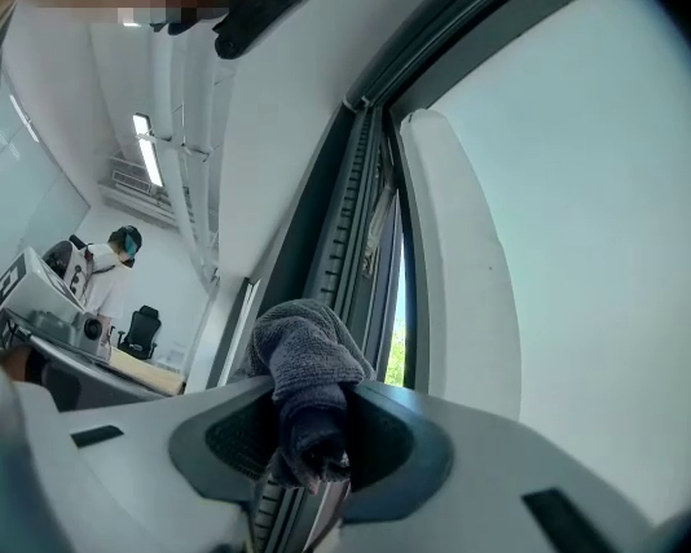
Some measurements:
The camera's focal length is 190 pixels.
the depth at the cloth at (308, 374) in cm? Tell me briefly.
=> The camera depth at the cloth at (308, 374) is 8.0 cm.
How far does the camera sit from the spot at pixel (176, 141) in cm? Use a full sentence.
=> Looking through the camera, the spot at pixel (176, 141) is about 65.5 cm away.
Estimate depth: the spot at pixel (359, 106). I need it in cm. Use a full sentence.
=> The distance between the lens and the spot at pixel (359, 106) is 27.3 cm.
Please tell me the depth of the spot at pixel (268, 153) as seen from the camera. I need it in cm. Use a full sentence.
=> Looking through the camera, the spot at pixel (268, 153) is about 50.4 cm away.
